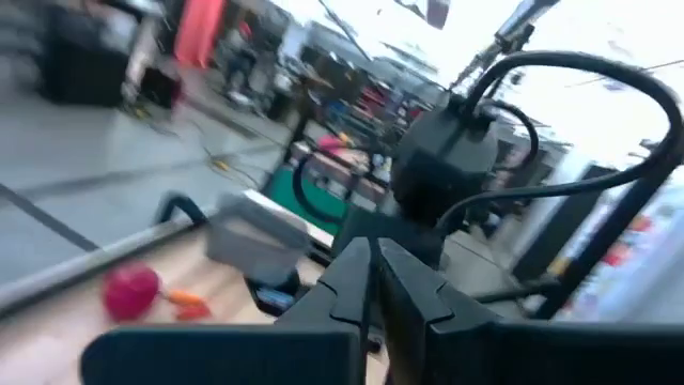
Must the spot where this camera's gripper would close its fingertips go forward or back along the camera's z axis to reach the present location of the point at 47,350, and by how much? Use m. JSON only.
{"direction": "forward", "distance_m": 0.263}

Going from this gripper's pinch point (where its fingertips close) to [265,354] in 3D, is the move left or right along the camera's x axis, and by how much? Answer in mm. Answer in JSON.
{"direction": "left", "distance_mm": 18}

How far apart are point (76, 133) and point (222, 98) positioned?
8.862 feet

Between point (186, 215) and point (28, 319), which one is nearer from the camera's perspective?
point (28, 319)

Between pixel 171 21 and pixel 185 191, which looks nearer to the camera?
pixel 185 191

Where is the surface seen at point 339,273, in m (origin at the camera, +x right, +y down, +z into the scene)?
(-0.001, 0.018, 0.078)

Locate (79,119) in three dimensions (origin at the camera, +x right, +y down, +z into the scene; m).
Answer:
(-2.266, -0.653, 2.933)

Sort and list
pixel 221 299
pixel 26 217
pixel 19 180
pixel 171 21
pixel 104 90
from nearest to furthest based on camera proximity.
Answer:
pixel 221 299
pixel 26 217
pixel 19 180
pixel 104 90
pixel 171 21

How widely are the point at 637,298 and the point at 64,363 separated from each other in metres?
3.17

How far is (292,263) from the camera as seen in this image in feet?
2.23

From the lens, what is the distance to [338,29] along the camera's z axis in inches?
185.82

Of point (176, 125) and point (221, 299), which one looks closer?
point (221, 299)

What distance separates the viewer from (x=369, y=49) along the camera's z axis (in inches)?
183.37

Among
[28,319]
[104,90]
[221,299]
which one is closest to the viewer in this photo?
[28,319]

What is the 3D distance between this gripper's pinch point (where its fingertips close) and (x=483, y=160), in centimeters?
14.8

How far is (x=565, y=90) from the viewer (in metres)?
3.98

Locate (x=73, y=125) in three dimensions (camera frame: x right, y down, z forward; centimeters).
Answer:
(-219.3, -56.5, 277.1)

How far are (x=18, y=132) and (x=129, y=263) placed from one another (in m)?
2.66

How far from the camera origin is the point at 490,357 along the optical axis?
0.130 ft

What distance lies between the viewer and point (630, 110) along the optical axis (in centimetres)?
368.3

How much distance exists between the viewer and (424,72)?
4527 mm

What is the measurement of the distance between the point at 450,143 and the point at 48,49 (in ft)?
12.54

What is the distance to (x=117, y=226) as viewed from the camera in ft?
6.44

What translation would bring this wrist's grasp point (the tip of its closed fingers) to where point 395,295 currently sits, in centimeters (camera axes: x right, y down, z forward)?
(0.2, 0.4, -3.2)

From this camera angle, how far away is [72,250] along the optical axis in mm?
1646

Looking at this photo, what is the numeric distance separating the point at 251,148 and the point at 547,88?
366.6 centimetres

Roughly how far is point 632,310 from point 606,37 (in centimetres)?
230.7
